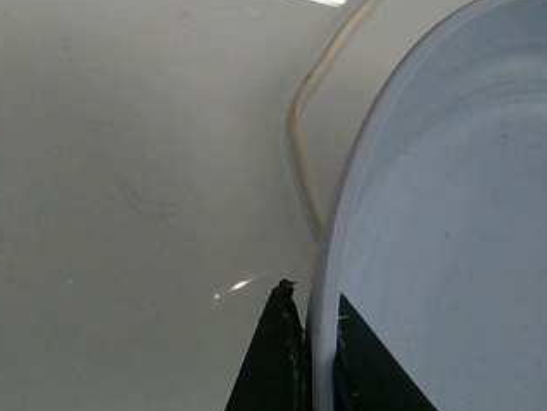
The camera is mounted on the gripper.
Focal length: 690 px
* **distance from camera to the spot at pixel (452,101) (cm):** 13.9
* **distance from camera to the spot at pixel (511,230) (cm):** 14.4
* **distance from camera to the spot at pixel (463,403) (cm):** 12.4
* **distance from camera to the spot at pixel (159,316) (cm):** 35.2
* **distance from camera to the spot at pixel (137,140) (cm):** 38.2
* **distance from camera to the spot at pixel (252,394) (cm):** 7.7
